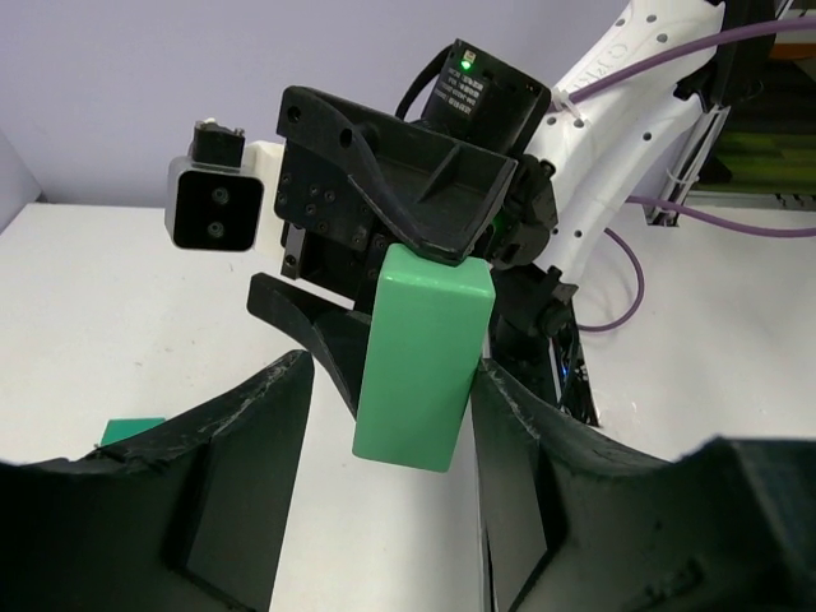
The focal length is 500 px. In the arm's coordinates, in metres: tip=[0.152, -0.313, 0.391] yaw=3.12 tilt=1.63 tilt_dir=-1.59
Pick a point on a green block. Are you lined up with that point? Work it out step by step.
Green block: at (431, 306)
Spot straight below the gripper: (387, 366)
Error right in the image ≈ 0.012 m
Error up in the image ≈ 0.002 m
Image right, in the arm's axes = (cos(yaw), sin(yaw)) = (cos(3.12), sin(3.12)) = (-1.000, 0.022)
Image up, in the arm's axes = (-sin(yaw), cos(yaw)) = (-0.022, -1.000)
Move = error right · image right + error up · image up = 0.012 · (-1.000, 0.022) + 0.002 · (-0.022, -1.000) = (-0.012, -0.002) m
Target = tip + move = (0.152, -0.313) + (-0.012, -0.002) = (0.140, -0.315) m
Distance to move = √((-0.012)² + (-0.002)²) = 0.012 m
Lined up (within 0.02 m)? 0.012 < 0.02, so yes
